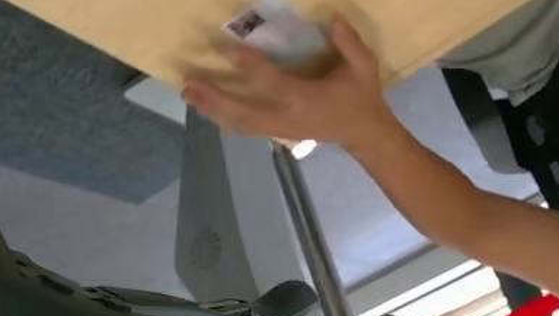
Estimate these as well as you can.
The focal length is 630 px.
**Depth reading at pixel 147,163? Answer in metres. Digits only.**
2.1

**Q: distance between the spot at 265,26 and pixel 147,163? Answer in metres. Digits only.**
1.6

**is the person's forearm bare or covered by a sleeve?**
The forearm is bare.

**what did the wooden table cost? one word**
Unknown

**Which one is more distant from the lens: the spot at 265,26 or pixel 444,290?**
pixel 444,290

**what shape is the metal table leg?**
It's a long, straight, narrow bar.

**Tell me the distance between the camera and pixel 536,31. Answer in metres. Digits only.**
0.8

